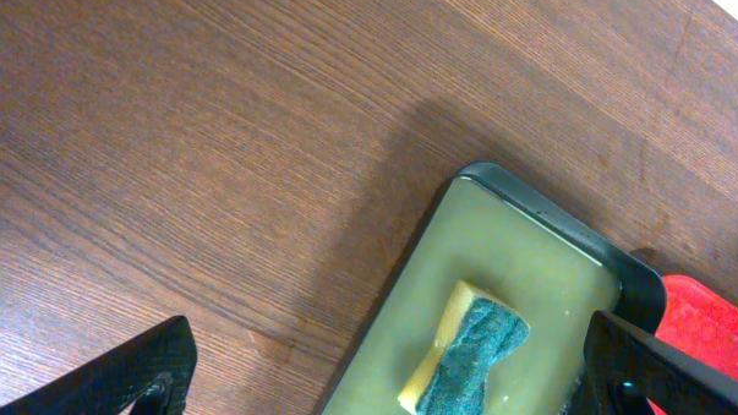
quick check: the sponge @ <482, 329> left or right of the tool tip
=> Right
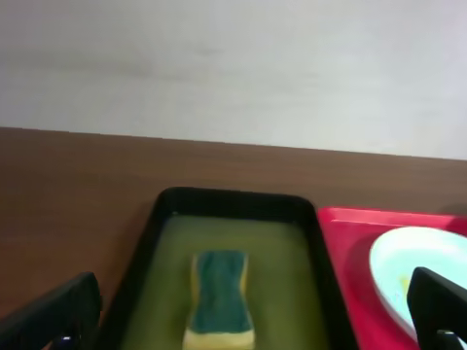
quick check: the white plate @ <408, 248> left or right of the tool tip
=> Right
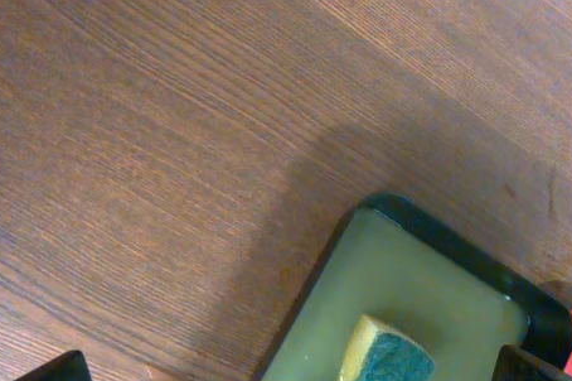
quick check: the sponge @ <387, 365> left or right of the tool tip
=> Right
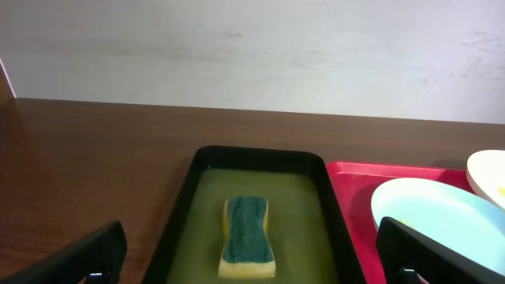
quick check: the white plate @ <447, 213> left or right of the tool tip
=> Right
